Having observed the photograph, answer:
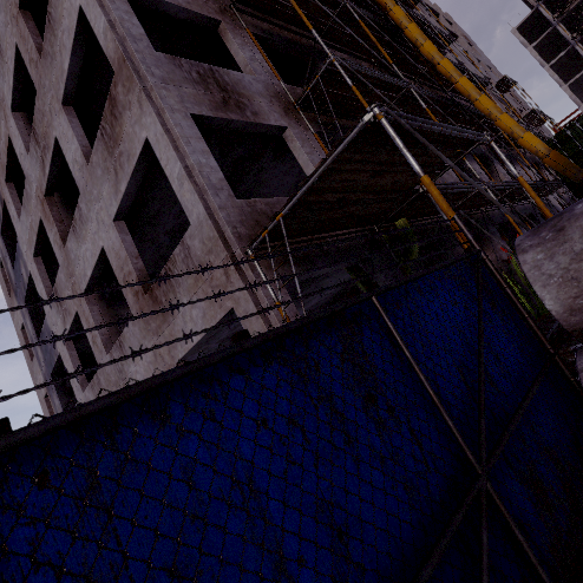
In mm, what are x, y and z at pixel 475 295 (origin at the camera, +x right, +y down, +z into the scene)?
(1562, 28, 3213)

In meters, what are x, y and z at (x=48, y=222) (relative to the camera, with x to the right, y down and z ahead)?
(-8.58, -2.47, 13.28)

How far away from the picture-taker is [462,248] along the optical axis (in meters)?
12.1

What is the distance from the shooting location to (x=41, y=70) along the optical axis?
1082cm

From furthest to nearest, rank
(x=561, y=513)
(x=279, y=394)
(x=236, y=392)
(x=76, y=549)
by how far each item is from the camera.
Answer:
1. (x=561, y=513)
2. (x=279, y=394)
3. (x=236, y=392)
4. (x=76, y=549)

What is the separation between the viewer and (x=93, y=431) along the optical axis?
47.1 inches

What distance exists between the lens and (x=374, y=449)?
1.80 m

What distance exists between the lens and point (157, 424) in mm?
1310

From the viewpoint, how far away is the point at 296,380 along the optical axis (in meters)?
1.73

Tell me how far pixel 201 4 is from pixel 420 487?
12.6 m

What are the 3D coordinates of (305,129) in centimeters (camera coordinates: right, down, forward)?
(37, -441, 1001)

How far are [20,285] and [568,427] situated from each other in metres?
21.9

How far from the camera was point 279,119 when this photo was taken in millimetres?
9459

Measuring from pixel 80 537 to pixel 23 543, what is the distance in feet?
0.43

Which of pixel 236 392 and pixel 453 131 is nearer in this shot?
pixel 236 392

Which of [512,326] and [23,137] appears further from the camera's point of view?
[23,137]

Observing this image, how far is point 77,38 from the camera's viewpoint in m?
8.98

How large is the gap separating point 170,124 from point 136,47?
208 cm

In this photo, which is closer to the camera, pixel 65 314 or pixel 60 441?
pixel 60 441

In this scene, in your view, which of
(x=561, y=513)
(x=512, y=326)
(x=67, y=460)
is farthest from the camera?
(x=512, y=326)

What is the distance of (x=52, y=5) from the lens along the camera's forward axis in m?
9.39

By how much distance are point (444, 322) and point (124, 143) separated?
26.6 feet

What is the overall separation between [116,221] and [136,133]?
264 centimetres
